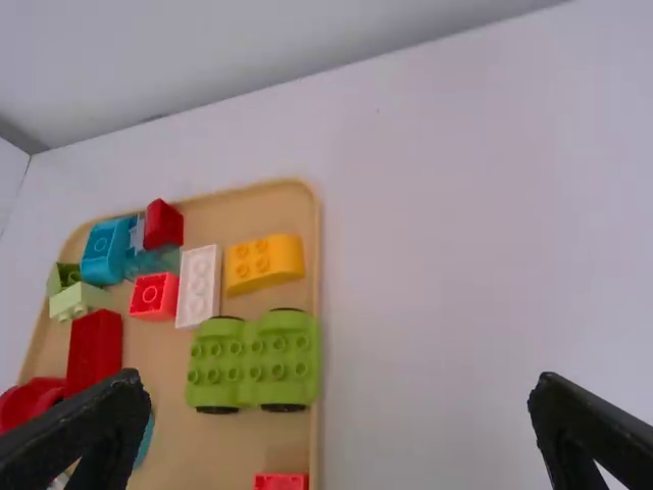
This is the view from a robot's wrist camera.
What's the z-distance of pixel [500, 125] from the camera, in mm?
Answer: 298 mm.
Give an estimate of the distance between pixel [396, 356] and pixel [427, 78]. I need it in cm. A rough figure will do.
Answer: 23 cm.
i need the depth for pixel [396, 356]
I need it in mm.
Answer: 254 mm.
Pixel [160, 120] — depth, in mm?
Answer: 440 mm.
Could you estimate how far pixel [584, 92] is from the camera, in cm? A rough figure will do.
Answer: 29 cm.
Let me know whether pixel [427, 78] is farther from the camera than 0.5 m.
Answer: Nope.
